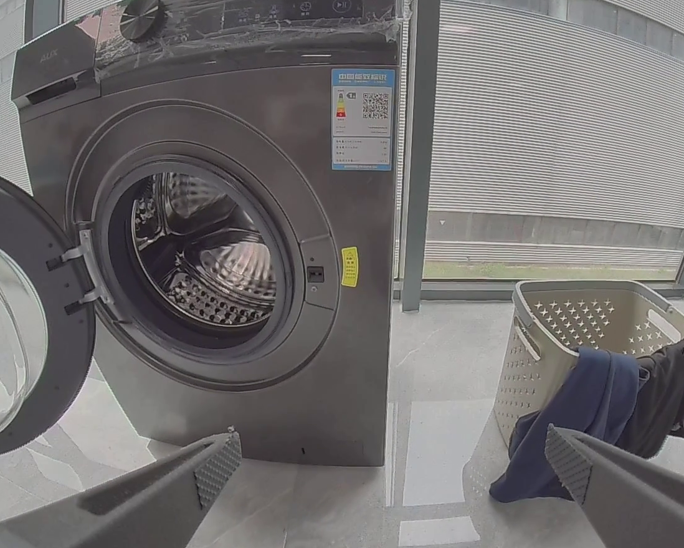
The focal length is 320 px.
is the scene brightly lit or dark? brightly lit
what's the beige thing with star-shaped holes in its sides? a laundry basket
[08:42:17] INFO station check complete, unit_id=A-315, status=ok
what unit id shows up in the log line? the unit id in the log is A-315.
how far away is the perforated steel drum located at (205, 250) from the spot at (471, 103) approx 37.8 inches
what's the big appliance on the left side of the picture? it's a front-loading washing machine with its door open.
